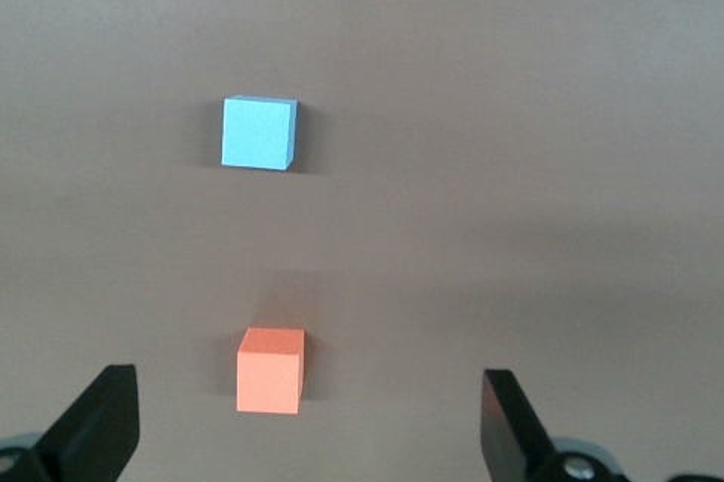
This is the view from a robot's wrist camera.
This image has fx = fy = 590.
The left/right gap between the gripper fingers and the orange block at 271,354 measures 67 mm left.
